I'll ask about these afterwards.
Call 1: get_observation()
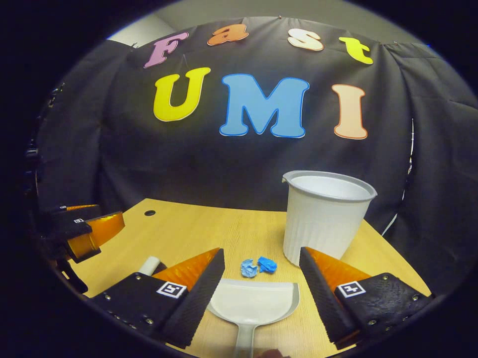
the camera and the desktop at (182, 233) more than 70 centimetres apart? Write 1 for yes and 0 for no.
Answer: 0
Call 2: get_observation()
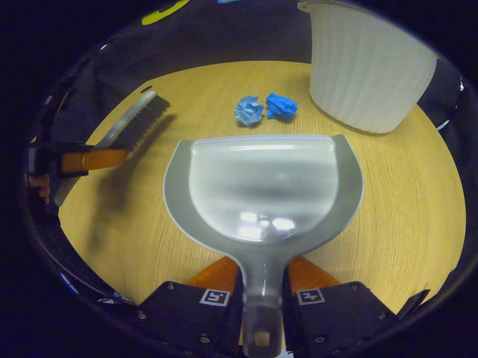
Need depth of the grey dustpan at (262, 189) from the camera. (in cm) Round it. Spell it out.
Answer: sixteen centimetres
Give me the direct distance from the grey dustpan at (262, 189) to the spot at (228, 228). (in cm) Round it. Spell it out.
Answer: six centimetres
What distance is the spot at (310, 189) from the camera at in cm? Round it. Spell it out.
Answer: fifteen centimetres
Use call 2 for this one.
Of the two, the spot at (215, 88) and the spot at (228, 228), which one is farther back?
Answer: the spot at (215, 88)
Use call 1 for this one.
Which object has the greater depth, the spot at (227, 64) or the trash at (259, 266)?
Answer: the spot at (227, 64)
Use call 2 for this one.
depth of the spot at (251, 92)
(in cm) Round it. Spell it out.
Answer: twenty-six centimetres
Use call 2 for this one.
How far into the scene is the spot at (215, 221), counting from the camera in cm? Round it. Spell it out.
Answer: sixteen centimetres
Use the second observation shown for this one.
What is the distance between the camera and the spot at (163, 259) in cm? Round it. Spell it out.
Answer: fifteen centimetres
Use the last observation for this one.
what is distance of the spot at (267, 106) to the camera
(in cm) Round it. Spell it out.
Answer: twenty-four centimetres
